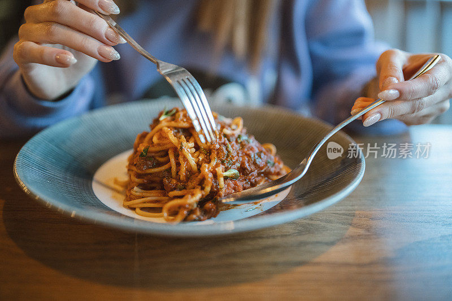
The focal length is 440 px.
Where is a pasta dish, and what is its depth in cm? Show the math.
Location: (194, 168)
Endpoints: (123, 183), (276, 152)
Size in the image = sqrt((276 - 123)**2 + (183 - 152)**2) = 156 px
Actual size ~ 12.3 cm
Distance = focal length * actual size / size in the image = 440 * 12.3 / 156 = 34.7 cm
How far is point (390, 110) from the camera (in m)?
0.33
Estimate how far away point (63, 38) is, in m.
0.32
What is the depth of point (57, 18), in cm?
32.3
